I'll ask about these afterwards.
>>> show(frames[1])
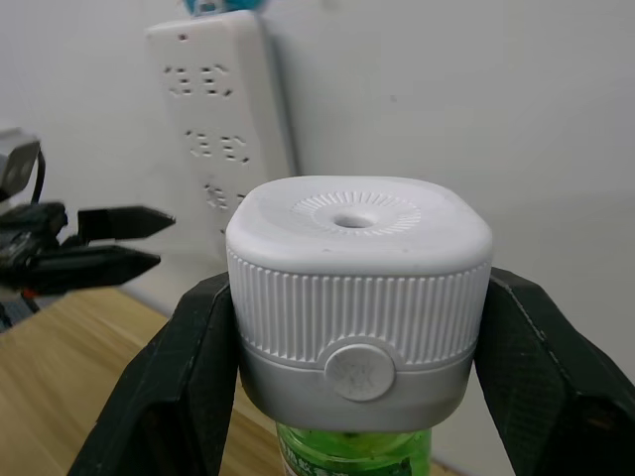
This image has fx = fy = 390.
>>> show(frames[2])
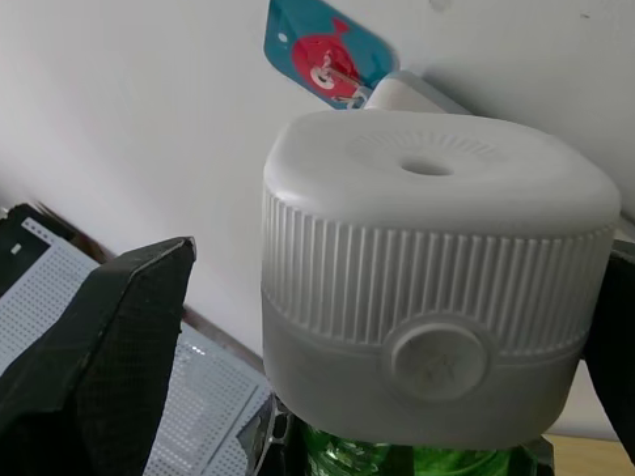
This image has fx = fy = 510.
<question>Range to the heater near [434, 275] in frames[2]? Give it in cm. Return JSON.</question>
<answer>{"result_cm": 6.7}</answer>
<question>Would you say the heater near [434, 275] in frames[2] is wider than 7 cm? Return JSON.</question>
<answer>{"result": false}</answer>
